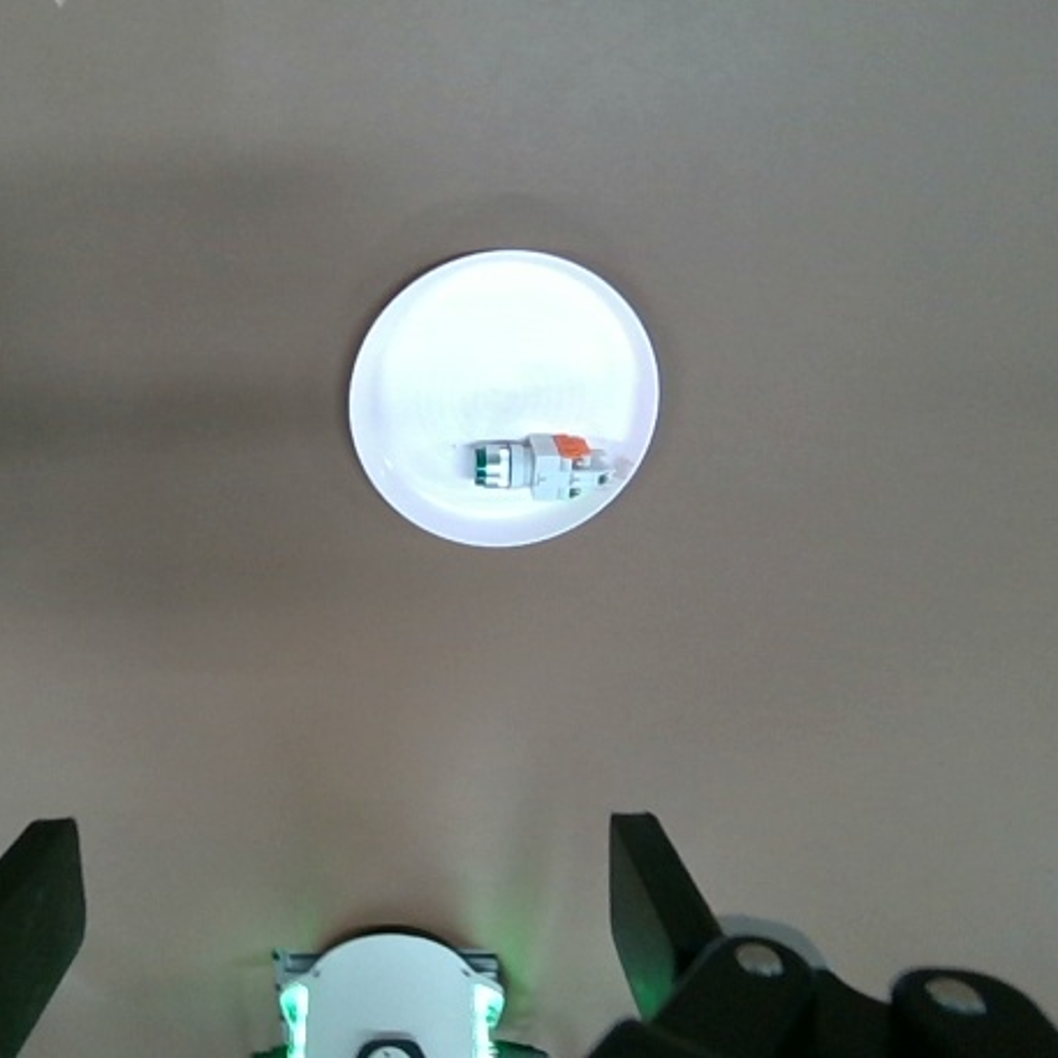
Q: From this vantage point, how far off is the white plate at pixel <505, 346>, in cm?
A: 53.6 centimeters
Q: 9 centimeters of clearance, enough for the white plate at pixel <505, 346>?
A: no
